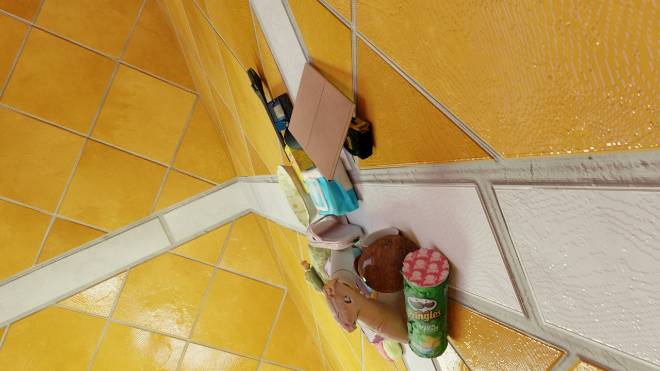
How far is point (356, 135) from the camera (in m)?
0.774
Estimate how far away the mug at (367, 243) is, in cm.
84.9
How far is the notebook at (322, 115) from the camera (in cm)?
84.7
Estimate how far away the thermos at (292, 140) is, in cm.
104.3
